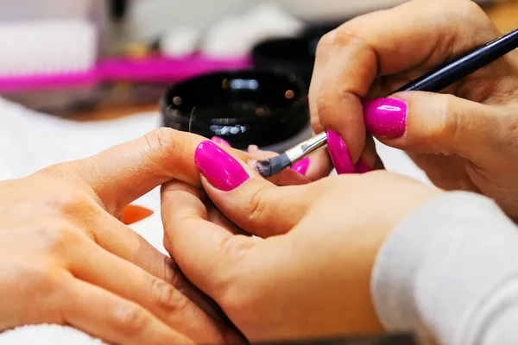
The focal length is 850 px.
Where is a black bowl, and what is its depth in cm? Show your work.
Location: (239, 106)
Endpoints: (161, 106), (308, 108)
Apparent size = sqrt((308 - 161)**2 + (108 - 106)**2) = 147 px
True size ~ 7.3 cm
Depth = focal length * true size / apparent size = 850 * 7.3 / 147 = 42.2 cm
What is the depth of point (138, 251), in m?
0.29
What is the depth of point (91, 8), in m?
0.56
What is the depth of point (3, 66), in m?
0.52
